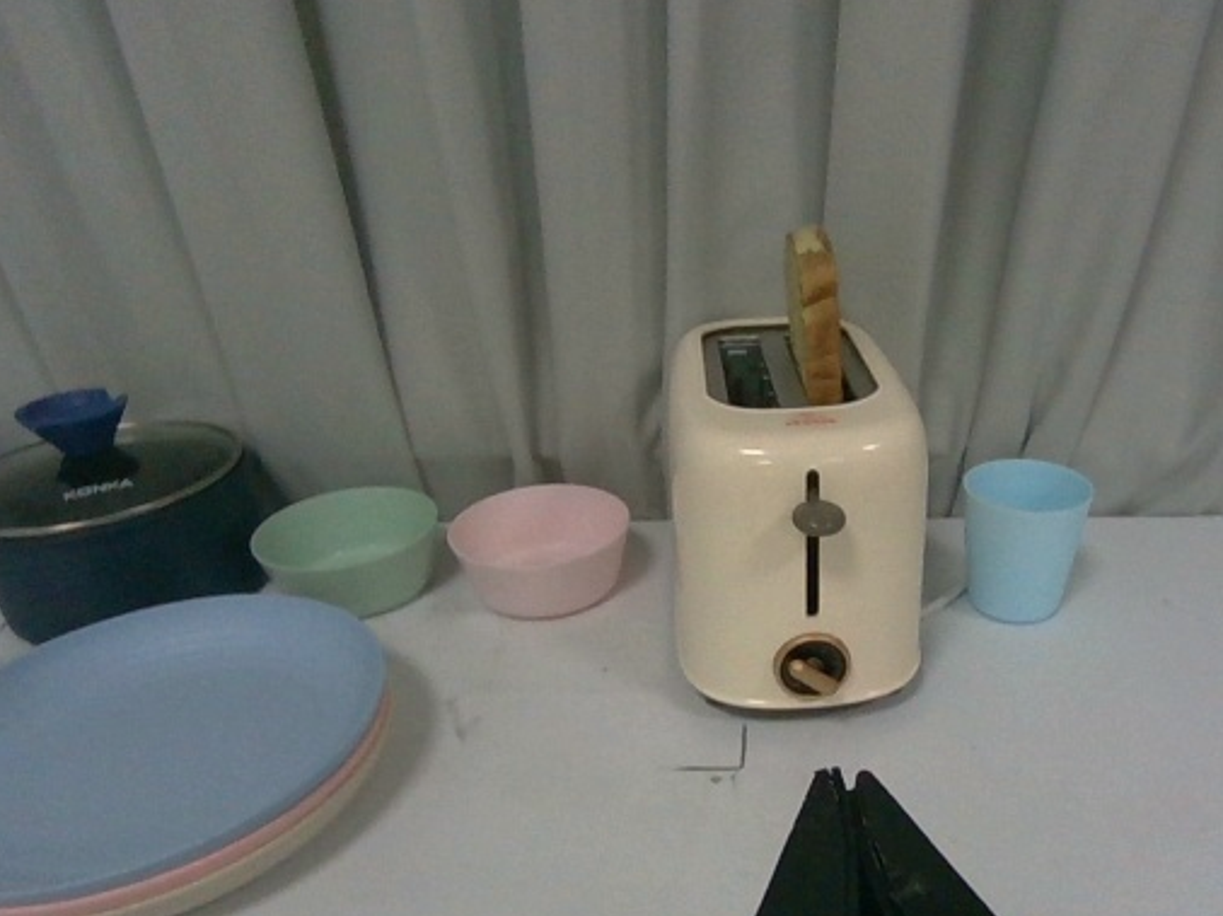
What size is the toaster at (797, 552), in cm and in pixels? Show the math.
Actual size ≈ 17.8 cm
Opposite edges: (797, 375), (797, 709)
Size in pixels = 709 − 375 = 334 px
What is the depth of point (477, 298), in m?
0.60
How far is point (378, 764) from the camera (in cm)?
49.3
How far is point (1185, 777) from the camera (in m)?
0.48
